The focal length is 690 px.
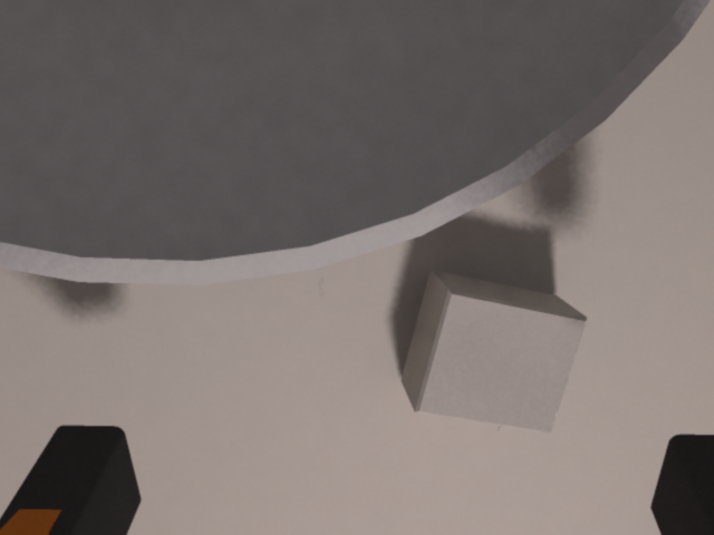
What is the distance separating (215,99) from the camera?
4.40 inches

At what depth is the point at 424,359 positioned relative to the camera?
0.438 ft

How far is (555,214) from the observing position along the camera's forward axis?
14.3 centimetres

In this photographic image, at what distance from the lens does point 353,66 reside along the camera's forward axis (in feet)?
0.37

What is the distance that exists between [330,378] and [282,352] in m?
0.01

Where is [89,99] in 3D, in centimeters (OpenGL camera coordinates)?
(-4.0, 2.5, -10.7)

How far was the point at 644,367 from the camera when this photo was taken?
0.507 ft

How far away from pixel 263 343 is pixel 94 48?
0.207 feet

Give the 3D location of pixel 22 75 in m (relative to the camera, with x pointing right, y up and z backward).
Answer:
(-0.049, 0.029, -0.105)

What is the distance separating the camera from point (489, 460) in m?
0.16

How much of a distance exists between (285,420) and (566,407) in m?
0.06

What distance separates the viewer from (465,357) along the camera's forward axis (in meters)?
0.13

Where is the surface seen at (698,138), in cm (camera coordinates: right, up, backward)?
(7.3, 2.8, -14.3)

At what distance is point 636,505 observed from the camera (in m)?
0.16

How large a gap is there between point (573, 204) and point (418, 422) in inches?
2.29

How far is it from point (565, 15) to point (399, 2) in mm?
30

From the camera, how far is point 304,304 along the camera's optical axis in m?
0.14
